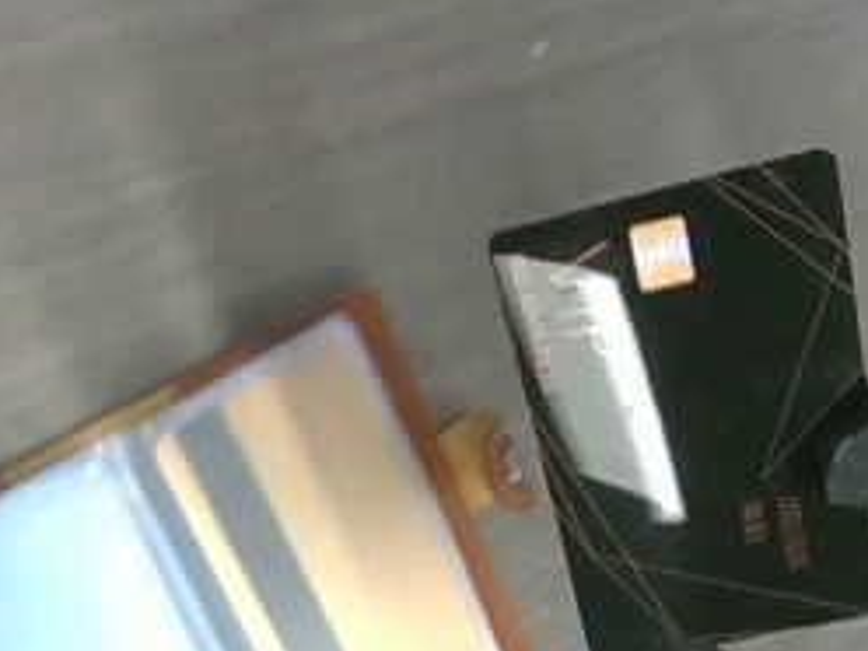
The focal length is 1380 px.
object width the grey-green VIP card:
5 cm
